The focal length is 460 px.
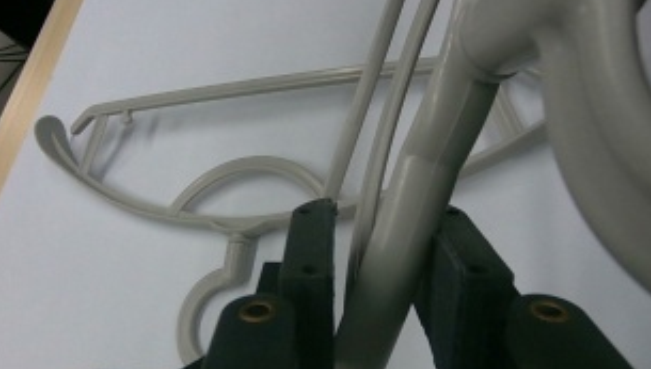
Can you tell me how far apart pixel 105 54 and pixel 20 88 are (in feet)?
0.50

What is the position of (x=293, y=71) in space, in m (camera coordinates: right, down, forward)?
(-0.022, -0.079, 0.330)

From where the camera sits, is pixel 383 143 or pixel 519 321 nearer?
pixel 519 321

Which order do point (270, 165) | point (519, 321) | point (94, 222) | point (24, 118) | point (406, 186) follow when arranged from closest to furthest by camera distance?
1. point (519, 321)
2. point (406, 186)
3. point (270, 165)
4. point (94, 222)
5. point (24, 118)

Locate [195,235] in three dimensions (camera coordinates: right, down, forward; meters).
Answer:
(-0.084, 0.033, 0.299)

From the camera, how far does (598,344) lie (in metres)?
0.06

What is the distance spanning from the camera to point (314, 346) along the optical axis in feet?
0.25

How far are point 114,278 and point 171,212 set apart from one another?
0.199 ft

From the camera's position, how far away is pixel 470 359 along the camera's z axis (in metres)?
0.08

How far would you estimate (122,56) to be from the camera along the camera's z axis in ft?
1.39

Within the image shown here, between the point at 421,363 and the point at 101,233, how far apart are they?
0.803 feet

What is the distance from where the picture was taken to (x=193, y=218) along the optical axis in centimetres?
29.7

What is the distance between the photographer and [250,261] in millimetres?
273

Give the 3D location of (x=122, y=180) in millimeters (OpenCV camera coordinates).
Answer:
(-152, -3, 351)

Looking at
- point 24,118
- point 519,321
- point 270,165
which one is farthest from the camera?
point 24,118

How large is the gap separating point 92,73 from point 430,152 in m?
0.43

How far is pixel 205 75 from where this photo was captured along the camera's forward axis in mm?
366

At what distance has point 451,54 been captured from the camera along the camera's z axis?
83 mm

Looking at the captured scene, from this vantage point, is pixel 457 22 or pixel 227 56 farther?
pixel 227 56

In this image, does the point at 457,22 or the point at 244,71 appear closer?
the point at 457,22

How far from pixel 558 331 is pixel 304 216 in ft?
0.18

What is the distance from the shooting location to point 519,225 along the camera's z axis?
0.727 ft

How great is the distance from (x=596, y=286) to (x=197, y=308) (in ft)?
0.68
